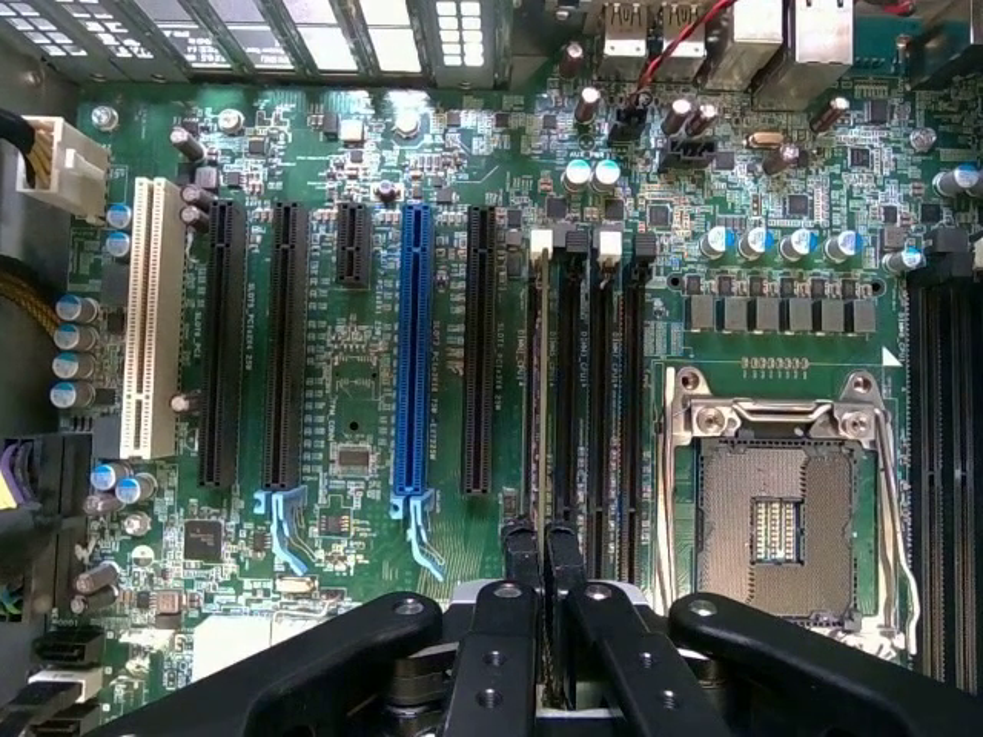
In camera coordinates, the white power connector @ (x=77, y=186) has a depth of 18.2 centimetres.
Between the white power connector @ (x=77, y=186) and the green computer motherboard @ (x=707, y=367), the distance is 20.3 centimetres.
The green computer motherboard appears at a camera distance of 19.3 centimetres.
